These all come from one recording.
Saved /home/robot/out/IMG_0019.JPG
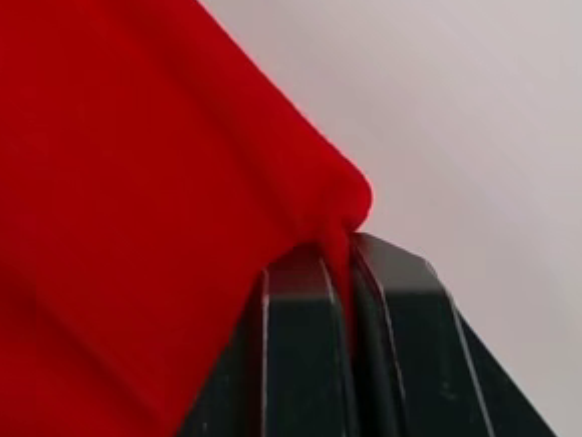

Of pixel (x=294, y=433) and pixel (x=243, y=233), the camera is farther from pixel (x=243, y=233).
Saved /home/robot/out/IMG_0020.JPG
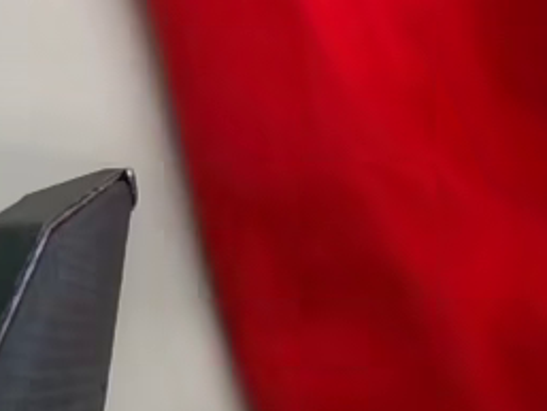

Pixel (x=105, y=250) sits 0.088 m from the camera.
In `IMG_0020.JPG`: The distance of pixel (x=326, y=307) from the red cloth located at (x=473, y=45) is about 0.058 m.
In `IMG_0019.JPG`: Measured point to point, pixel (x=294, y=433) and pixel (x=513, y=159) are 0.113 m apart.
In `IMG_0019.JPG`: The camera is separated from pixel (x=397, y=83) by 0.170 m.
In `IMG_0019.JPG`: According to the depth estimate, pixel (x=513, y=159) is 0.162 m from the camera.
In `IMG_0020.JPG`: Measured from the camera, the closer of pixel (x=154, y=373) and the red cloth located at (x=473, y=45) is pixel (x=154, y=373).
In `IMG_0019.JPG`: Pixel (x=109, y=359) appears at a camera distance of 0.101 m.
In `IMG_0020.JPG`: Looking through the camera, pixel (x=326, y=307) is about 0.107 m away.
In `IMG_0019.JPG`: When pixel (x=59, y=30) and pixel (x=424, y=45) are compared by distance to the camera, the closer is pixel (x=59, y=30).
